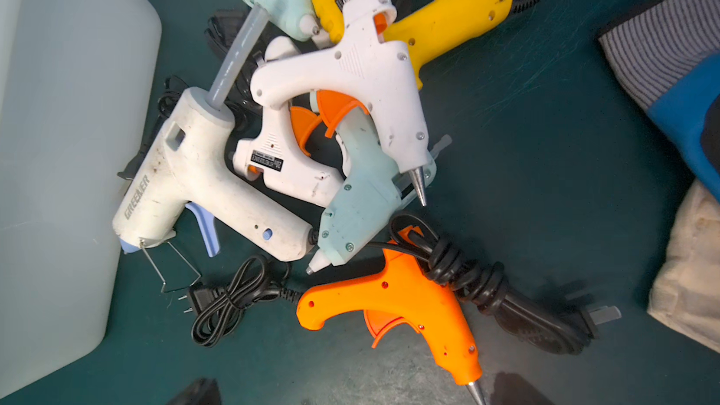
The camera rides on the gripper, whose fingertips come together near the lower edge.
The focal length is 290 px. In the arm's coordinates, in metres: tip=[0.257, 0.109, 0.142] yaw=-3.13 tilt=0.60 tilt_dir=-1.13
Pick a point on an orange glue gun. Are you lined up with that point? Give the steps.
Orange glue gun: pixel (398, 301)
Spot straight below the gripper: (398, 320)
Error right in the image ≈ 0.001 m
Error up in the image ≈ 0.014 m
Image right, in the arm's axes = (cos(yaw), sin(yaw)) = (cos(-3.13), sin(-3.13)) = (-1.000, -0.012)
Image up, in the arm's axes = (-sin(yaw), cos(yaw)) = (0.012, -1.000)
Move = error right × image right + error up × image up = 0.001 × (-1.000, -0.012) + 0.014 × (0.012, -1.000) = (-0.001, -0.014) m
Target = tip + move = (0.257, 0.109) + (-0.001, -0.014) = (0.256, 0.095) m
Distance to move = √((-0.001)² + (-0.014)²) = 0.014 m
Lined up (within 0.02 m)? 0.014 < 0.02, so yes
